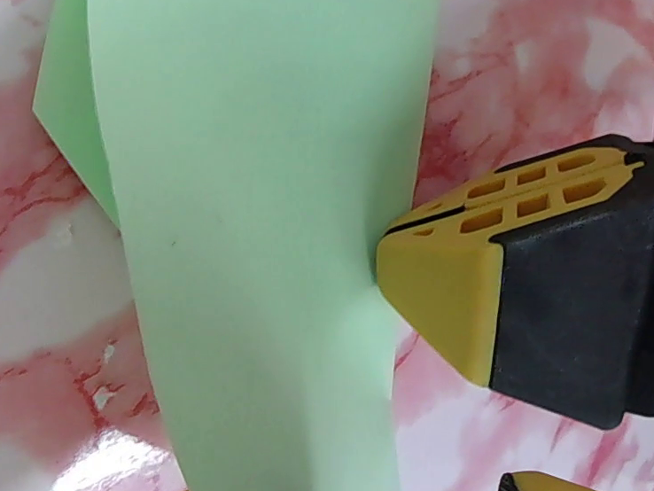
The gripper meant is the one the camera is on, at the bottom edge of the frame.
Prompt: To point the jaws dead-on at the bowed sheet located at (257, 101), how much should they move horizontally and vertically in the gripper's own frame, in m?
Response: Left by 0.019 m, up by 0.045 m

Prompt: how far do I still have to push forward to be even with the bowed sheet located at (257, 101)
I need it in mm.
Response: 61 mm

